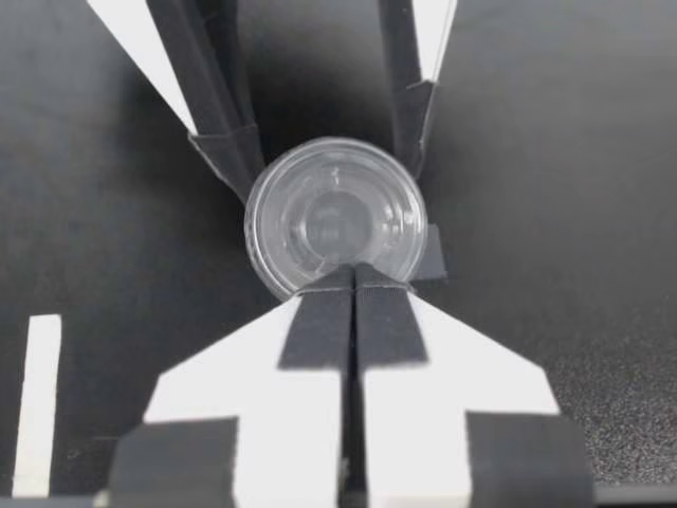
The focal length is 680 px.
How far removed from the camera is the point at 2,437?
170 mm

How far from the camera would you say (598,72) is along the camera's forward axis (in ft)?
0.744

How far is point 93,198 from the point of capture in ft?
0.653

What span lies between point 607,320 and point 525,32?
0.105 m

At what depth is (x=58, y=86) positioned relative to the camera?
214mm

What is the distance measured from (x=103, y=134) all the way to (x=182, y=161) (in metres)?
0.027

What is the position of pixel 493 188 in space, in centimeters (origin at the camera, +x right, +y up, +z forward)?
(4.1, 1.9, 20.7)

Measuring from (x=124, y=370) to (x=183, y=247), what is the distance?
1.51 inches

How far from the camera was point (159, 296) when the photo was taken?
188 mm

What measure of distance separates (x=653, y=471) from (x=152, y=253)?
0.484 feet

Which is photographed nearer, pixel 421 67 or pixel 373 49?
pixel 421 67

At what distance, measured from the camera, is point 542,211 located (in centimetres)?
20.4

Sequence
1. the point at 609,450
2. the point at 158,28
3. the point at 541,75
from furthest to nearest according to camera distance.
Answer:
the point at 541,75 → the point at 609,450 → the point at 158,28

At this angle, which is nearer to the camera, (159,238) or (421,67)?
(421,67)

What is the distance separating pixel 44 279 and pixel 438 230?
113 millimetres

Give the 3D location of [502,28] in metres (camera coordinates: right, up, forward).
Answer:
(0.050, 0.077, 0.233)

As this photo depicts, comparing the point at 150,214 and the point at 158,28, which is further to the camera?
the point at 150,214

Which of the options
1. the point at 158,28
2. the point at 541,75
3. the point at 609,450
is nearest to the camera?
the point at 158,28

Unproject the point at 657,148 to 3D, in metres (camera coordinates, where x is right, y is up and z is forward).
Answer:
(0.095, 0.033, 0.215)

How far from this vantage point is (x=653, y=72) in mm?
228

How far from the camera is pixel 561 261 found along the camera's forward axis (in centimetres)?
19.8

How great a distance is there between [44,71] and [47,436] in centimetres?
11.6

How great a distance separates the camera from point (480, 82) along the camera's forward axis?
0.223 m
